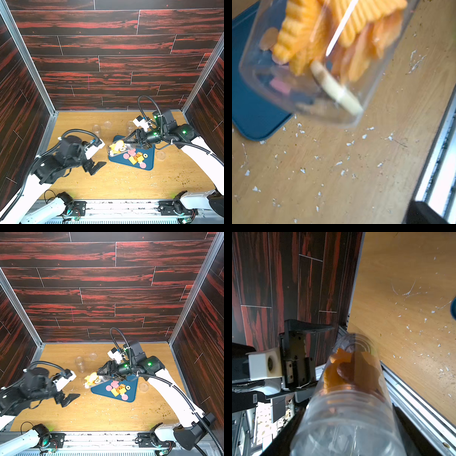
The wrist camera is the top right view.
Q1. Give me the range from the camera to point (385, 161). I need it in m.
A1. 0.408

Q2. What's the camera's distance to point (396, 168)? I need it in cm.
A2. 40.9

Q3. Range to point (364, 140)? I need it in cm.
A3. 41.1

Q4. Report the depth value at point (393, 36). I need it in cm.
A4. 10.1

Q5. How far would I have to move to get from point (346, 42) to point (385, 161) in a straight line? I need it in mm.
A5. 334

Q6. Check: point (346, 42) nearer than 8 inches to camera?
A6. Yes.

